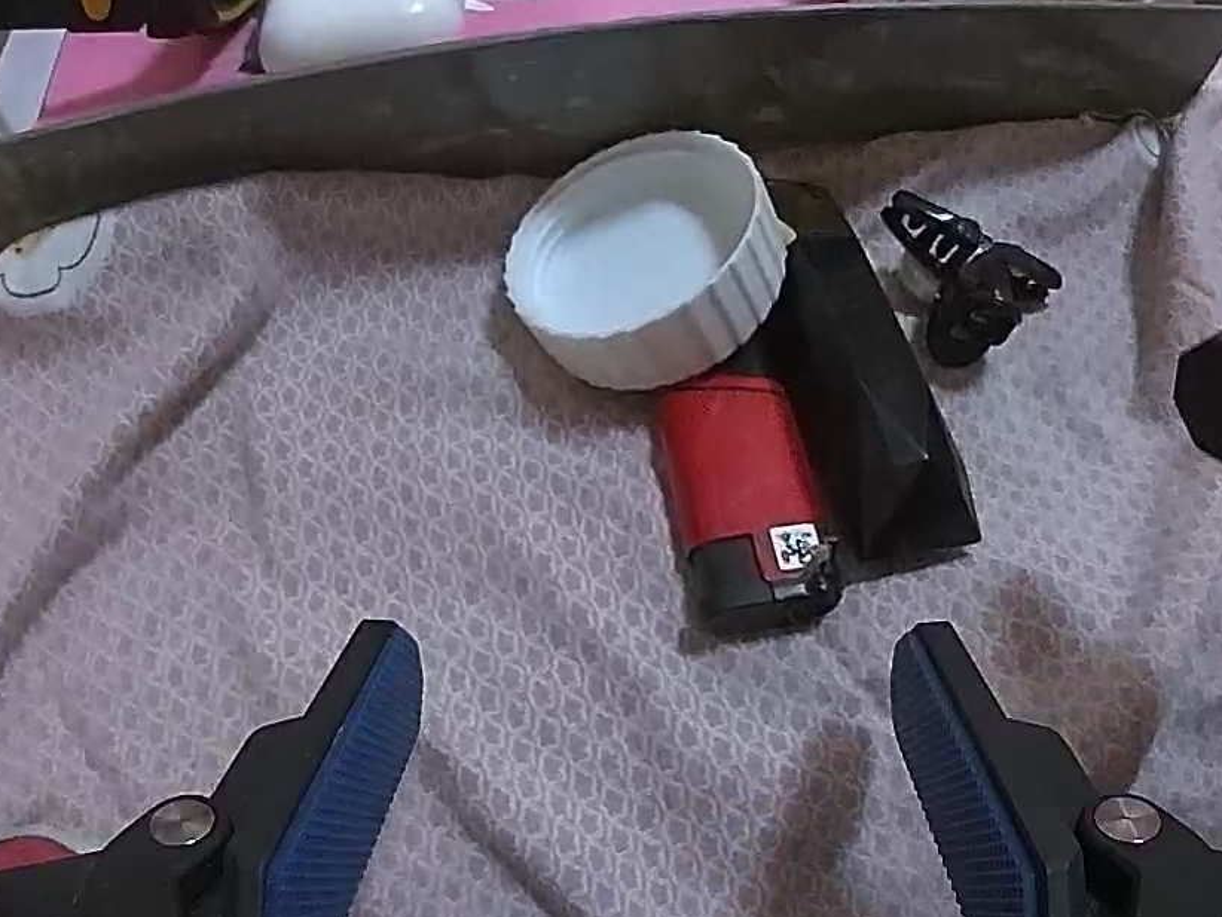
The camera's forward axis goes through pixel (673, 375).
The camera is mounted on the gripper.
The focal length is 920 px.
Operator: Tell me the x, y and z of the small black clip as seen from the camera, in mm, with x right, y forward, z up.
Robot: [60, 173, 23]
Operator: Estimate the offset from the camera to the red lighter in mm, expressed along x right, y forward, z up.
Robot: [14, 150, -15]
